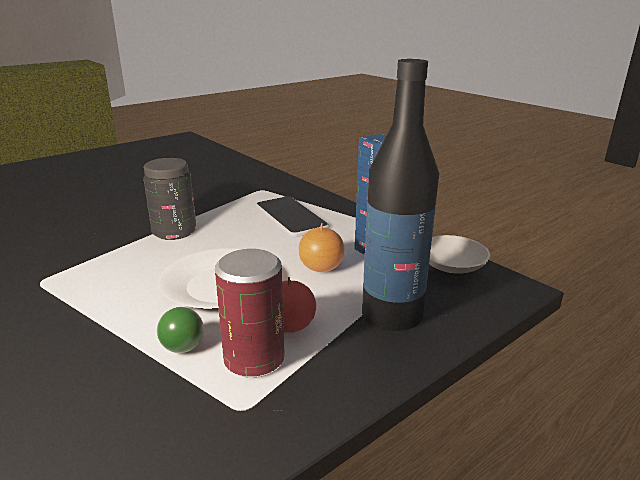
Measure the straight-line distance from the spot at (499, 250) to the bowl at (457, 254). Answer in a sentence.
They're about 165.0 centimeters apart.
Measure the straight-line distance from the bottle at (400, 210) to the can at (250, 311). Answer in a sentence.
They're about 18.8 centimeters apart.
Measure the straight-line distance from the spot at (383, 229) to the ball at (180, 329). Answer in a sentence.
They're about 24.2 centimeters apart.
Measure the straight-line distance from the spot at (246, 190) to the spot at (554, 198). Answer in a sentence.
They're about 235.7 centimeters apart.
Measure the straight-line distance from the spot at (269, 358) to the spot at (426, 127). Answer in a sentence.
They're about 398.9 centimeters apart.
